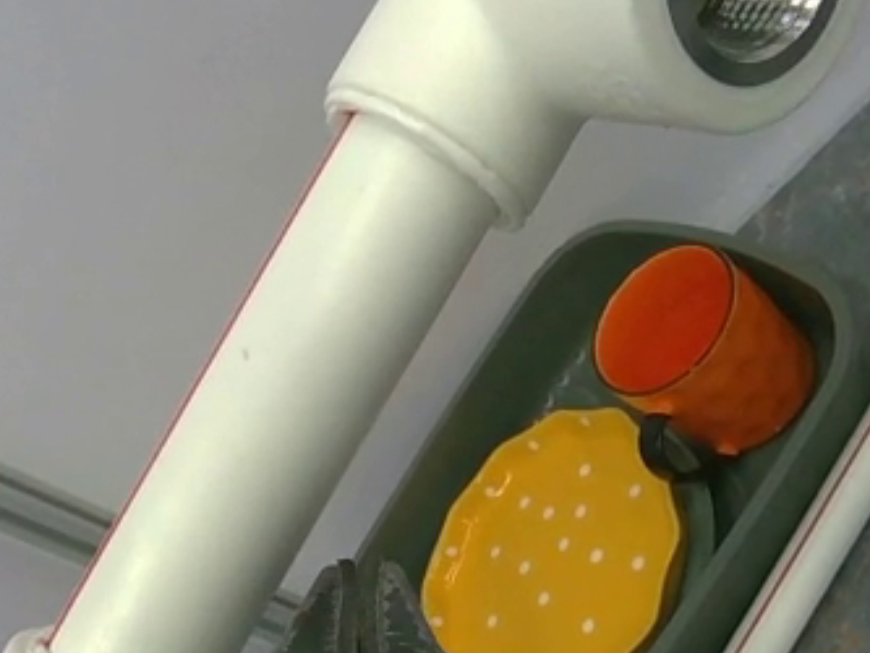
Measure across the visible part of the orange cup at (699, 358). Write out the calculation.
Actual span: about 8.3 cm
Edge pixels: (648, 411), (766, 292)
Apparent span = sqrt((766 - 648)^2 + (411 - 292)^2) = 168 px
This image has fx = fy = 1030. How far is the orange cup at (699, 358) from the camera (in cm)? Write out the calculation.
Distance = focal length * actual span / apparent span = 1030 * 8.3 / 168 = 50.9 cm
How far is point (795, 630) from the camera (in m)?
0.48
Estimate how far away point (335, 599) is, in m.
0.13
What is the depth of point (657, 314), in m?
0.54
